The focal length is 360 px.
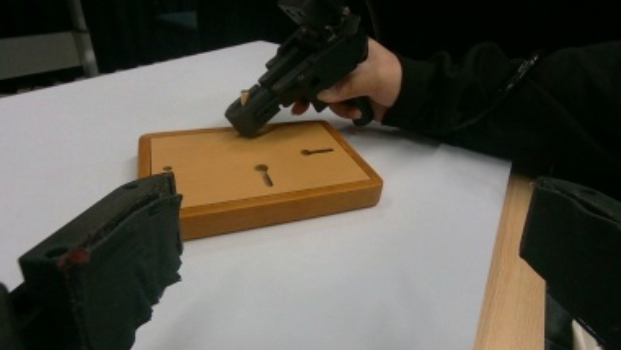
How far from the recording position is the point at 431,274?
22.2cm

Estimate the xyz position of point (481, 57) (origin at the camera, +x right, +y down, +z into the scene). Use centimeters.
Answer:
(15.9, -10.9, 32.3)

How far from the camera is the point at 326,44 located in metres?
0.29

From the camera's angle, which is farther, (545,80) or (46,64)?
(46,64)

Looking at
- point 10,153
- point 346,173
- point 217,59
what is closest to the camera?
point 346,173

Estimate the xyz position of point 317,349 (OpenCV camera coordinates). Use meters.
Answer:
(0.003, 0.086, 0.174)

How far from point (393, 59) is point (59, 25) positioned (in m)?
1.76

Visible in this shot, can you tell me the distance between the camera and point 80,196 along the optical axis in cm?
26.0

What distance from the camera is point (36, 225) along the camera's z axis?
0.758 ft

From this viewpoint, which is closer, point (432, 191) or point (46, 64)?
point (432, 191)

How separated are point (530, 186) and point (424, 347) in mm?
223

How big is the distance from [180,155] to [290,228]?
0.357ft

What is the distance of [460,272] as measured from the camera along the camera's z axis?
8.82 inches

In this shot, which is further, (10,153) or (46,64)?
(46,64)

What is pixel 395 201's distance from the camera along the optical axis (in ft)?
0.94

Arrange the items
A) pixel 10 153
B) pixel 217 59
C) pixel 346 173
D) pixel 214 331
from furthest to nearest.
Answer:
pixel 217 59 > pixel 10 153 > pixel 346 173 > pixel 214 331

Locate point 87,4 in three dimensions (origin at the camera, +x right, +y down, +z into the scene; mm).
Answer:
(-1055, -810, 1685)

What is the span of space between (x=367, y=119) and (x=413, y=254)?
0.16 metres

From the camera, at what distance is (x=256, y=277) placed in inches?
8.25

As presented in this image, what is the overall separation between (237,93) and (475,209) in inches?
12.48

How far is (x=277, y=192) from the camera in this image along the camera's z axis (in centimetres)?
24.7

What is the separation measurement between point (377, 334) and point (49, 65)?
73.46 inches

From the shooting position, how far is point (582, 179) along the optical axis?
0.32 m
